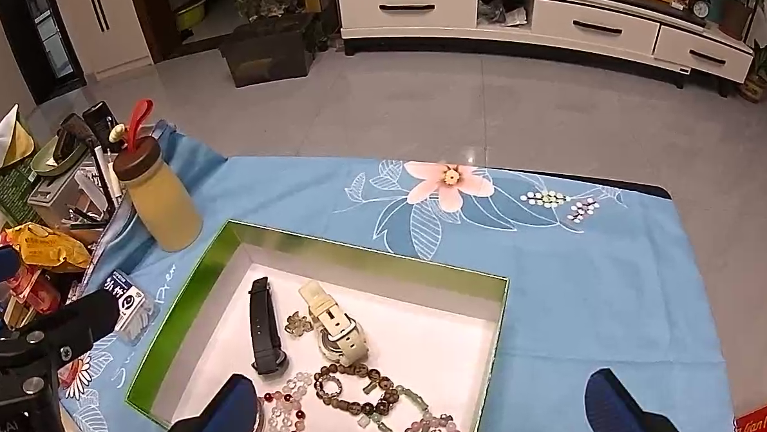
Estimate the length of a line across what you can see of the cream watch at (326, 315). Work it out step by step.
Real span ≈ 7.9 cm
Edges: (306, 283), (355, 362)
Span in the image = √((355 − 306)² + (362 − 283)²) = 93 px
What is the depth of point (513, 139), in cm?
127.1
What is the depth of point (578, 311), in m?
0.371
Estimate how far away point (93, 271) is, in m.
0.350
